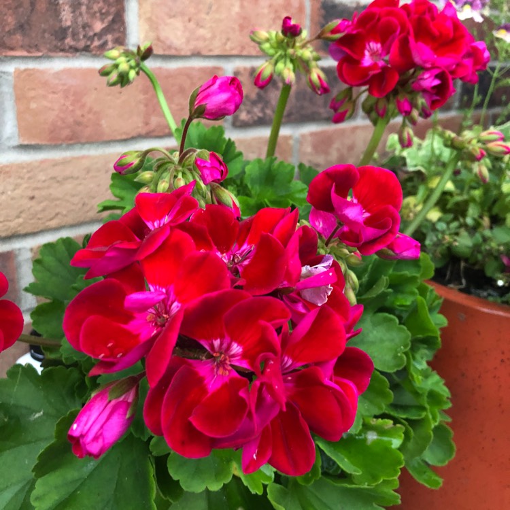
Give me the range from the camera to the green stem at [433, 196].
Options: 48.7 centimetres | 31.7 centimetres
48.7 centimetres
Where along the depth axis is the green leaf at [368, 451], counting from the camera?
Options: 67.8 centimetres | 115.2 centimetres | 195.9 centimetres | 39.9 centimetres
39.9 centimetres
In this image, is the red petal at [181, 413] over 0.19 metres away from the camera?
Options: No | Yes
Yes
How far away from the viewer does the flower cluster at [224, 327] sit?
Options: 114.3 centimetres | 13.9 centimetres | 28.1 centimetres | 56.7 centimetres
28.1 centimetres
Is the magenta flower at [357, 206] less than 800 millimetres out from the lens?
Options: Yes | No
Yes
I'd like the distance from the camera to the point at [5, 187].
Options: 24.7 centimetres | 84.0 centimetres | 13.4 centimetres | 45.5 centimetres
45.5 centimetres
